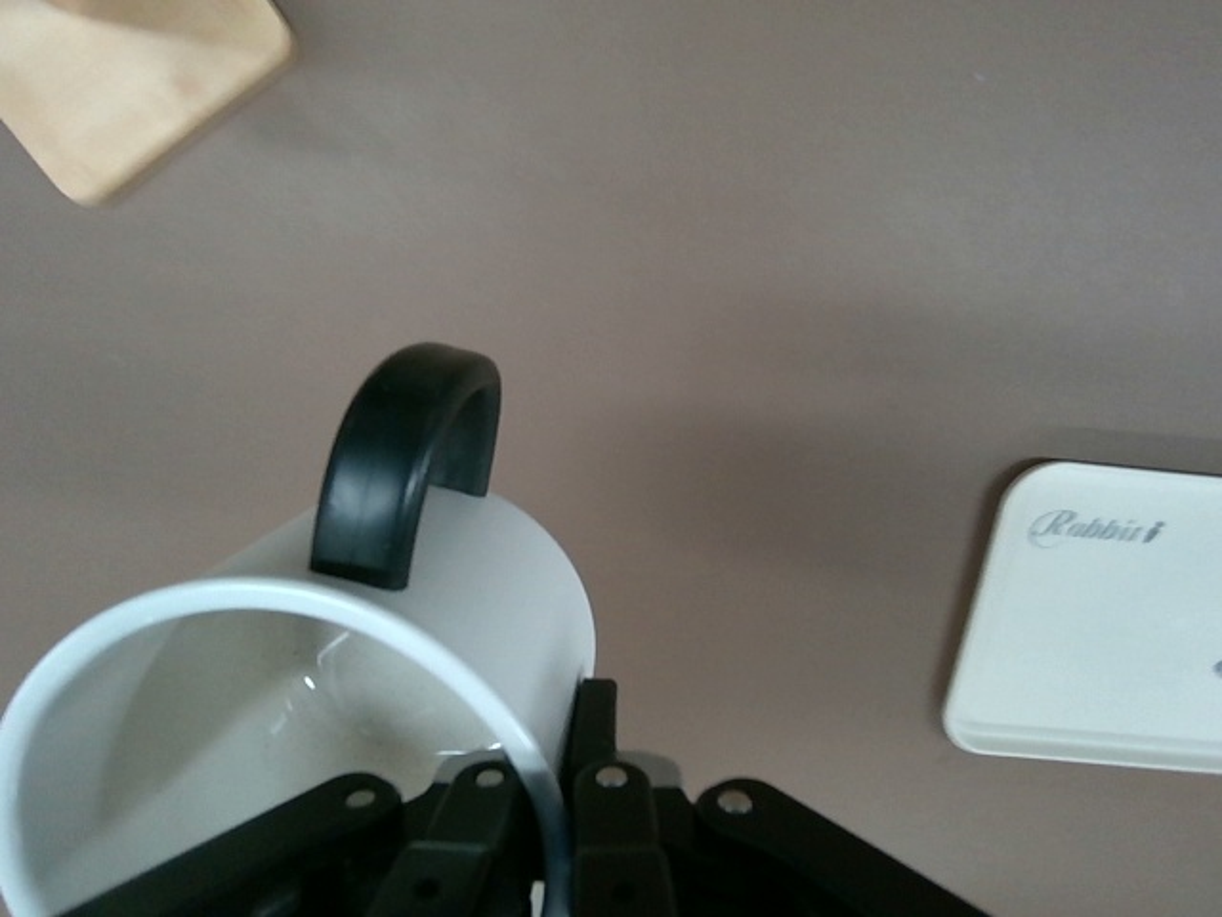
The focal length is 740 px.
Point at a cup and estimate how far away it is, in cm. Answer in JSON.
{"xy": [449, 612], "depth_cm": 11.9}
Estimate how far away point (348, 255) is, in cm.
43.7
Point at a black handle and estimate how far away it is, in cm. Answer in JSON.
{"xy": [403, 469], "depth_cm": 11.0}
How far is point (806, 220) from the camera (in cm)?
43.1
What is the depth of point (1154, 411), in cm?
46.5
